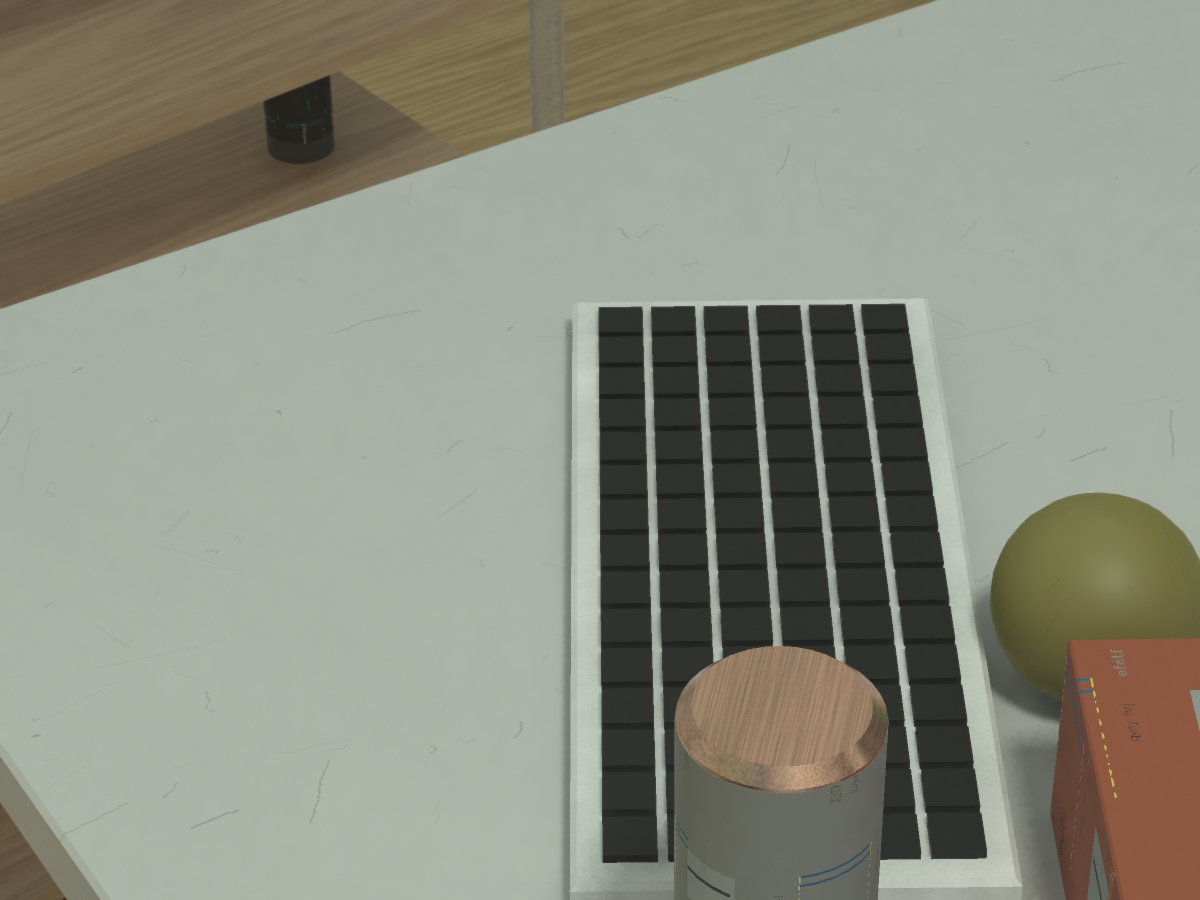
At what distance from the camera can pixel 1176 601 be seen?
92.7 centimetres

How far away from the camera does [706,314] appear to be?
111.1 centimetres

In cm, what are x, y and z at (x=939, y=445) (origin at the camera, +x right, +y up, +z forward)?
(11.6, 0.2, 105.2)

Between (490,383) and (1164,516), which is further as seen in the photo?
(490,383)

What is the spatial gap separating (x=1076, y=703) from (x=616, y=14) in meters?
2.327

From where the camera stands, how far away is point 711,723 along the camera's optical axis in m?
0.760

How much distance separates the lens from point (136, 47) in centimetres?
173.2

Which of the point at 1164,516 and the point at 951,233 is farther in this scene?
the point at 951,233

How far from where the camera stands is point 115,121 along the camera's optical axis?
5.468 ft

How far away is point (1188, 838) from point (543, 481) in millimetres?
313

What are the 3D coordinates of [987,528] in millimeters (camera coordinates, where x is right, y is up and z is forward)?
(130, -26, 1037)

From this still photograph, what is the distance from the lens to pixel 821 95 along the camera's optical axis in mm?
1269

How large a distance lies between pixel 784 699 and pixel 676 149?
50.3 centimetres

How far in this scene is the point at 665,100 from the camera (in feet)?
4.156

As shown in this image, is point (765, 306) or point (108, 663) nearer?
point (108, 663)

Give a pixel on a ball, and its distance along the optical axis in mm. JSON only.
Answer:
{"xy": [1091, 582], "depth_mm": 922}

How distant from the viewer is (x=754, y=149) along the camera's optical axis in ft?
4.052

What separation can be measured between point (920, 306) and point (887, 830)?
0.278 meters
